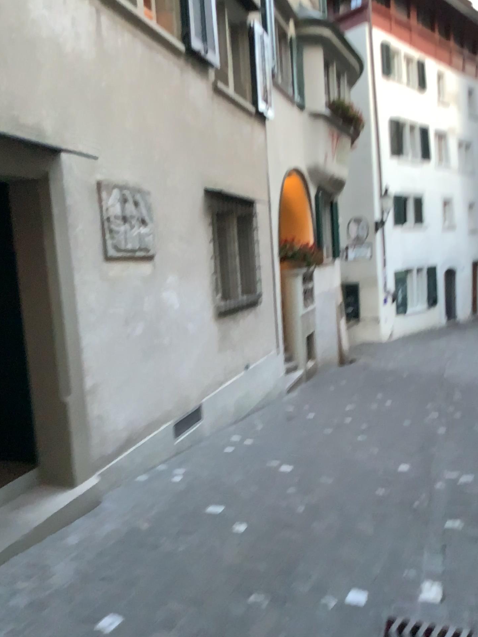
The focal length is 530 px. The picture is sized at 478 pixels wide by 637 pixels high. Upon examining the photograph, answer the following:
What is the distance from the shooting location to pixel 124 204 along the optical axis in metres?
4.43

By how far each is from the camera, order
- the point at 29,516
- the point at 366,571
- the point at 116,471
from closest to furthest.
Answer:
1. the point at 366,571
2. the point at 29,516
3. the point at 116,471

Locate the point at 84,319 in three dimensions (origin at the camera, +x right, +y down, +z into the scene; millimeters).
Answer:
(-1142, 5, 3896)

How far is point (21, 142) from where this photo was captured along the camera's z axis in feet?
10.7

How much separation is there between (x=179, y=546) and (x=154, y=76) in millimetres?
4038

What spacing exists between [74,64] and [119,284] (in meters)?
1.66

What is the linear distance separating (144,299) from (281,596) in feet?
9.11

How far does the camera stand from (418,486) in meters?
4.38

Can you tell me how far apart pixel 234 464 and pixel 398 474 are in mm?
1483

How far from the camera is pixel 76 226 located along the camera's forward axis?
3.81m

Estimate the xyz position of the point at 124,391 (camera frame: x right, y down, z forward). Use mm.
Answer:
(-964, 613, 4440)

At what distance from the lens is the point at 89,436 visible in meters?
3.97

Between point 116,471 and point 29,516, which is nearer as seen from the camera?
point 29,516

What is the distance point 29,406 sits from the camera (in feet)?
12.5

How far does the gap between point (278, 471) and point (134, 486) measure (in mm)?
1298

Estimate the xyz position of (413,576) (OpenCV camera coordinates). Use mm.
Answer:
(962, 1419, 2927)

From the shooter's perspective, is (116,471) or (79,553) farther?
(116,471)

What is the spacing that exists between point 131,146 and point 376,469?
3597 mm

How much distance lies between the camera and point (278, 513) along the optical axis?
12.4 feet

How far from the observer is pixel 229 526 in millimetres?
3540

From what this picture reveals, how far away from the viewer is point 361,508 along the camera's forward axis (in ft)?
12.9

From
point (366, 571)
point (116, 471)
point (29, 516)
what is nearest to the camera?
point (366, 571)

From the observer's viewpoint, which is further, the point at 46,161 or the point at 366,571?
the point at 46,161
